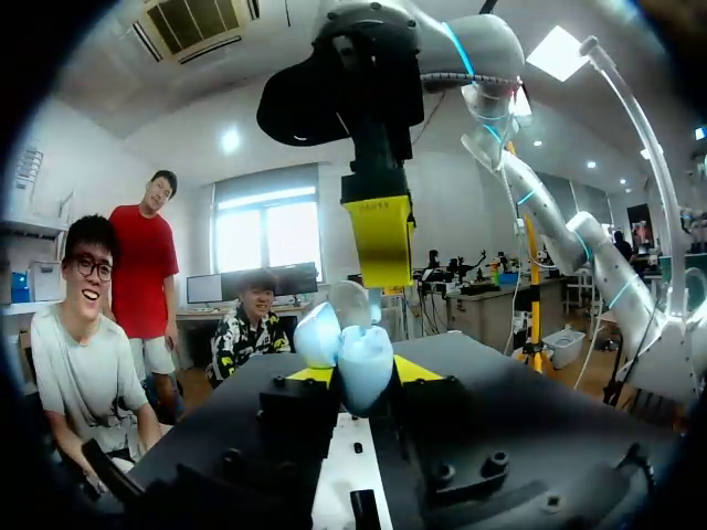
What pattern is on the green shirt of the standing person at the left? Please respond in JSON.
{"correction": "The standing person's shirt is red, not green.", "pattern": "none visible; the shirt appears plain"}
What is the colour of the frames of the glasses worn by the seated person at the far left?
The frames of the glasses are dark.
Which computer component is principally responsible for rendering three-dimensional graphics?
The graphics processing unit (GPU).
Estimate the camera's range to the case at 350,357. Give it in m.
Looks like 0.10 metres.
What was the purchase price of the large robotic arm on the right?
The photo cannot show that.
